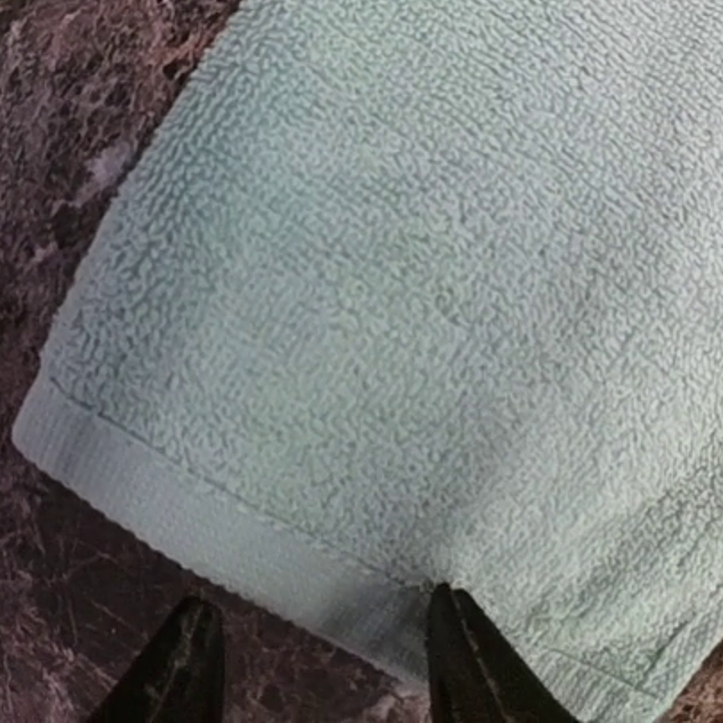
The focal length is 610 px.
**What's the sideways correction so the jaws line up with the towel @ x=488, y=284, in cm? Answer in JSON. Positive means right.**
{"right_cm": 2}

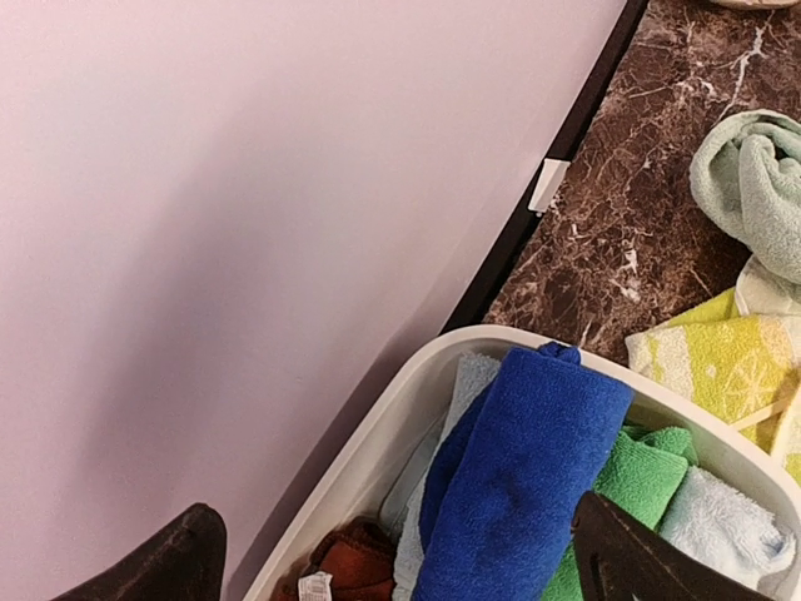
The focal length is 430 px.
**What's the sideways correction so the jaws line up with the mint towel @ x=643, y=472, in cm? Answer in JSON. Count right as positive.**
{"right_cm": 12}

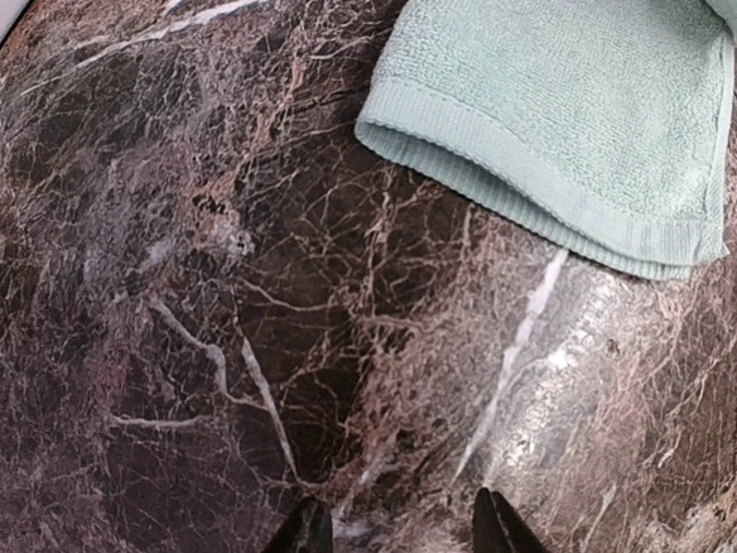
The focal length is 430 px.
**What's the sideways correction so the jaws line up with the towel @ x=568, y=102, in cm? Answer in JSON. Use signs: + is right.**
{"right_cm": 5}

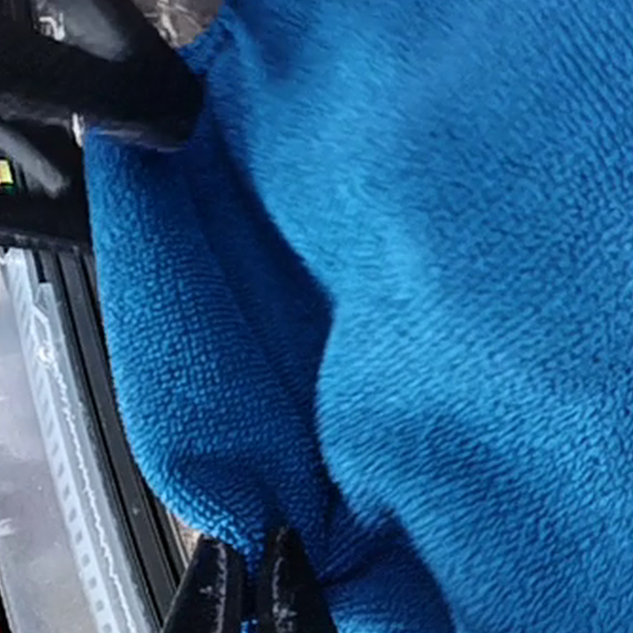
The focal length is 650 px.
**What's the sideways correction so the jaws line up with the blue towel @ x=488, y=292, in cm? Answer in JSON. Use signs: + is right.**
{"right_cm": 3}

